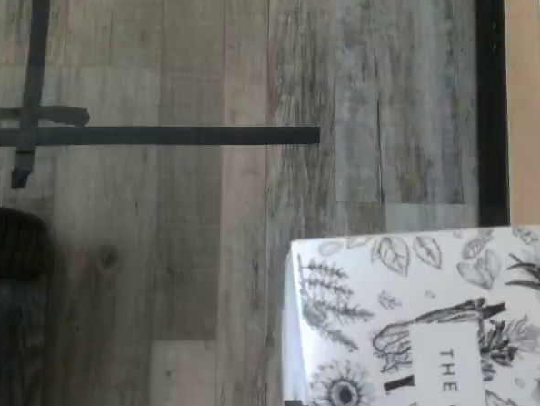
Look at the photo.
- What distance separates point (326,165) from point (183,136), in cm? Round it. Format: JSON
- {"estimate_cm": 15}
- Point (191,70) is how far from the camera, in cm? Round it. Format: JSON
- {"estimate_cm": 59}
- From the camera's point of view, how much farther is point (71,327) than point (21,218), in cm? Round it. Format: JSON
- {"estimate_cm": 11}
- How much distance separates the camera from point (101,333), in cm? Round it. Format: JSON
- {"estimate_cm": 54}
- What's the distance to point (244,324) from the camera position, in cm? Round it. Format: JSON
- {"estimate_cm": 55}
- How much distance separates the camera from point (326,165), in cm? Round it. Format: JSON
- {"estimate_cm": 57}
